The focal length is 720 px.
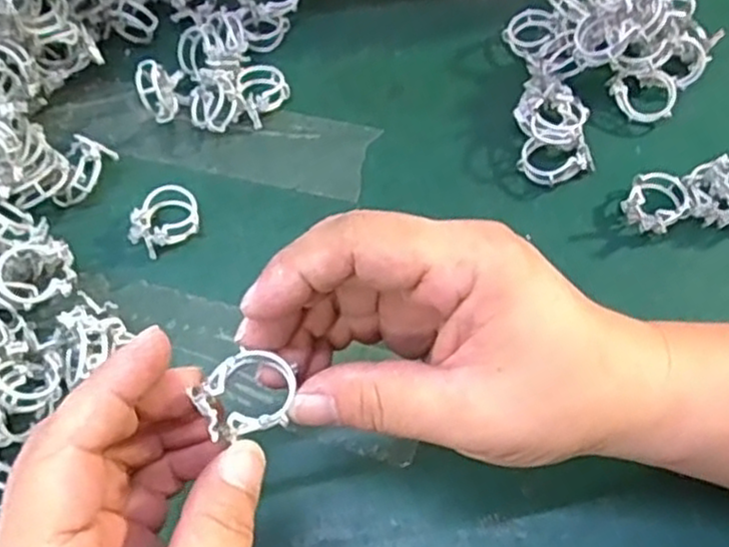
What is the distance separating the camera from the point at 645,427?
0.701 feet

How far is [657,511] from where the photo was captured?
0.265 meters

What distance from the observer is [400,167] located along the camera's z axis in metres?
0.340

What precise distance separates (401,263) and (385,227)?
1.1 centimetres

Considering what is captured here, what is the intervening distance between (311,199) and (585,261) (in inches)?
4.96

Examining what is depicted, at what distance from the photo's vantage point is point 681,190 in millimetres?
321

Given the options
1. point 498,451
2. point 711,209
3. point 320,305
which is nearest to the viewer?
point 498,451

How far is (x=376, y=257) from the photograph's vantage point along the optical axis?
19.6 centimetres

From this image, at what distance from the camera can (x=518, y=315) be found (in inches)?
7.73

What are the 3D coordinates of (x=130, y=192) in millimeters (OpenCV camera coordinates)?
(-110, -38, 338)

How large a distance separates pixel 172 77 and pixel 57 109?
0.061 metres

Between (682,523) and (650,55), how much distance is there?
206mm

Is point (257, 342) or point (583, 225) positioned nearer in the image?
point (257, 342)

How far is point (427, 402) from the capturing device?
0.204m

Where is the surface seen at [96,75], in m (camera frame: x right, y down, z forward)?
(-0.137, -0.101, 0.369)

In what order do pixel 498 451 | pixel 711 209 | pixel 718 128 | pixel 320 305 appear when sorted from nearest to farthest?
pixel 498 451 < pixel 320 305 < pixel 711 209 < pixel 718 128

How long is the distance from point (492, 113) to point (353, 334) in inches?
6.24

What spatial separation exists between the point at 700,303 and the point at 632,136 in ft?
0.289

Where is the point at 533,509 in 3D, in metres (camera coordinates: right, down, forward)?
(0.062, 0.087, 0.266)

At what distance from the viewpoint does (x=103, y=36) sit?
37.3cm

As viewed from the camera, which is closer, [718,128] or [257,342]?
[257,342]

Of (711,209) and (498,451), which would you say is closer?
(498,451)

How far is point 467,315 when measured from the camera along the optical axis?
202mm
